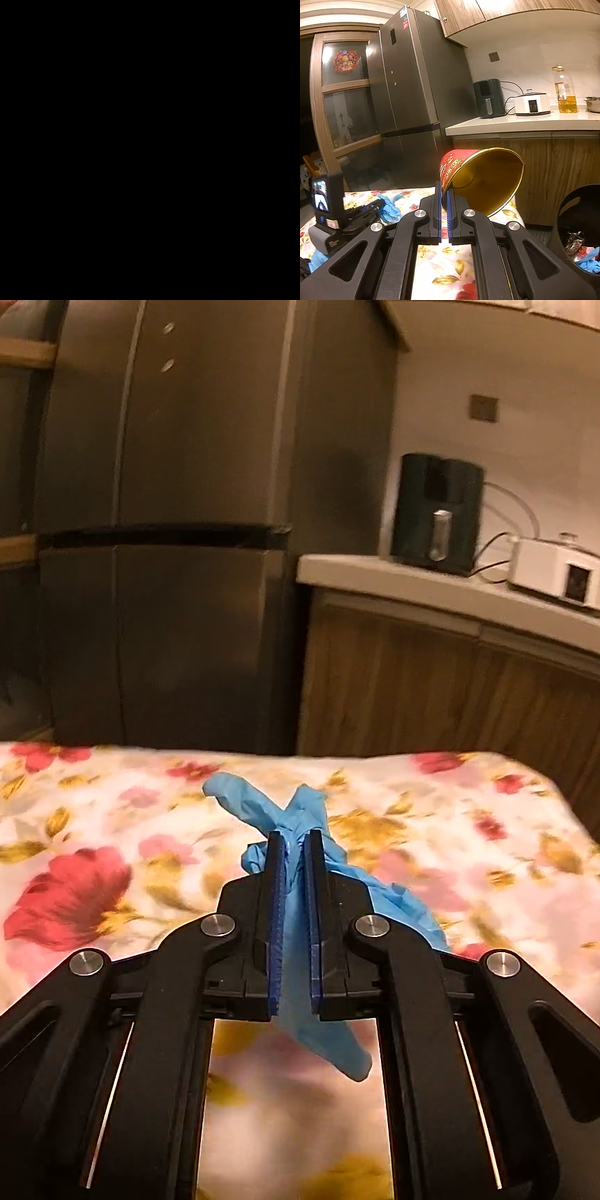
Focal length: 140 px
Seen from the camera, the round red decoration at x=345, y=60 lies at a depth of 92 centimeters.
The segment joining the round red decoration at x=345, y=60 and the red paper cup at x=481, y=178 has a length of 161 centimeters.
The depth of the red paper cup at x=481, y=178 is 18 centimeters.
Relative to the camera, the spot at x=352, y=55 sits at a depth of 97 centimeters.
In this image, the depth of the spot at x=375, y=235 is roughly 6 centimeters.
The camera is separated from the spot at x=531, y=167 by 69 centimeters.
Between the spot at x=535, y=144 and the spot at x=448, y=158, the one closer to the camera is the spot at x=448, y=158.
